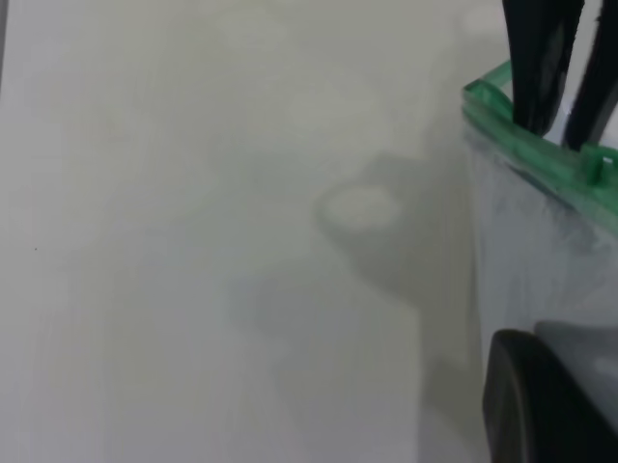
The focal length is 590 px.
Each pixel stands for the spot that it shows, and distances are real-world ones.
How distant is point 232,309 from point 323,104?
15.9cm

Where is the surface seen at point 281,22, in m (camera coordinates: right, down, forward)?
(-0.026, -0.165, 0.454)

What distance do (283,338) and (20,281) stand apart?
0.580 ft

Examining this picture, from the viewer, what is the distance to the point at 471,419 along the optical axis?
0.301m

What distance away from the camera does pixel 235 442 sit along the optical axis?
12.36 inches

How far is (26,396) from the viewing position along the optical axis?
0.343 metres

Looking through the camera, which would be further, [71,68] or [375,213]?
[71,68]

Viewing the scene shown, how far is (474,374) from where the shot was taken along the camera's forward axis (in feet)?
1.022

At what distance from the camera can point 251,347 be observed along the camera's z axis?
13.28 inches

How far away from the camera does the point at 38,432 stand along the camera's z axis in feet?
1.090

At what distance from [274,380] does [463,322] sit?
4.26 inches

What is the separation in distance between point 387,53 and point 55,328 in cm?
28.7

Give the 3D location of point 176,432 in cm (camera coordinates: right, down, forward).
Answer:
(-7.5, 10.5, 32.2)

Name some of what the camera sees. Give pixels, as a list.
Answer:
- zipper [521,144]

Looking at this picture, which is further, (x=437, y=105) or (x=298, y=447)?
(x=437, y=105)

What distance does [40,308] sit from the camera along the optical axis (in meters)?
0.370

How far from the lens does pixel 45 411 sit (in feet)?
1.107
